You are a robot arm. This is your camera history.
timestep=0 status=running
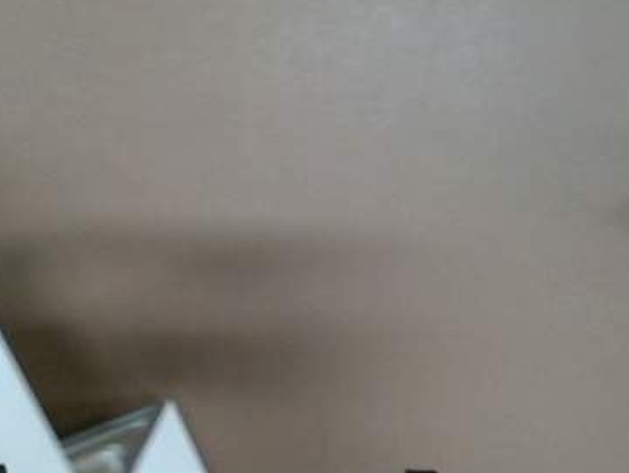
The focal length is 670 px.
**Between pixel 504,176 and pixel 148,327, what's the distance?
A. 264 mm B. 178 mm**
A.

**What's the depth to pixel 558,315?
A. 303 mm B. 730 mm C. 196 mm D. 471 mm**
D.

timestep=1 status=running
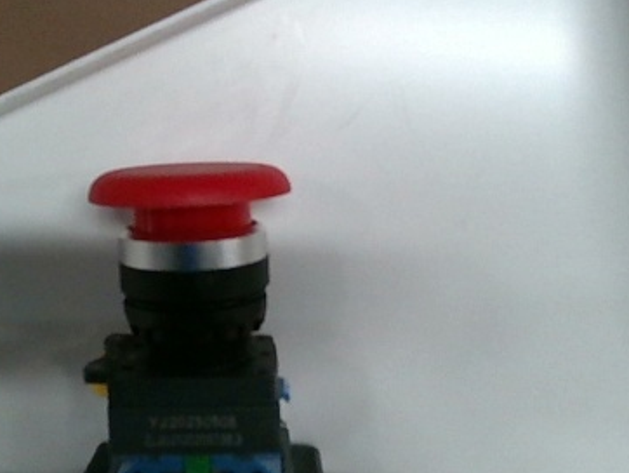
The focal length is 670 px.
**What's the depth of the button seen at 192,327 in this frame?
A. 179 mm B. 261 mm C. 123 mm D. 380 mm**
C.

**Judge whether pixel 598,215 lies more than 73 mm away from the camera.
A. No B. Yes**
B.

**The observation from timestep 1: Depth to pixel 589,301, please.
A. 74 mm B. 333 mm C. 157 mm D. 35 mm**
C.

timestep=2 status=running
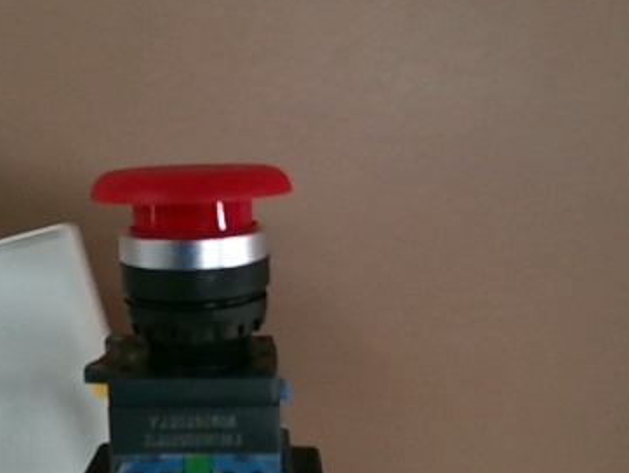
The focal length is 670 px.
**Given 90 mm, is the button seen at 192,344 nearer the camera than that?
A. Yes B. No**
B.

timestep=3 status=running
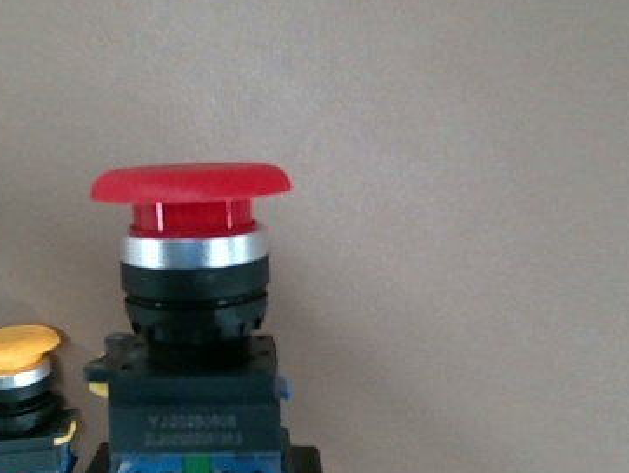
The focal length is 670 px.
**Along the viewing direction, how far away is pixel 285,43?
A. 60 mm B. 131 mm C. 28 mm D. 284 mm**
D.

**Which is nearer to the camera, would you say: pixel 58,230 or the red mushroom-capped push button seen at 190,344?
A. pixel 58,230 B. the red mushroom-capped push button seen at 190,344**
B.

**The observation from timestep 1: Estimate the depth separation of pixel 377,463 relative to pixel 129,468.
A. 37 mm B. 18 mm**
A.

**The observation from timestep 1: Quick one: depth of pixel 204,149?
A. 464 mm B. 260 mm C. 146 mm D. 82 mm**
C.

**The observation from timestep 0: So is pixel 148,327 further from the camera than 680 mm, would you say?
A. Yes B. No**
B.

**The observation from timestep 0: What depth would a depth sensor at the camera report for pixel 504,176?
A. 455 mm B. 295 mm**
A.

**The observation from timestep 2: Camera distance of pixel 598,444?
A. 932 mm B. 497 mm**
B.

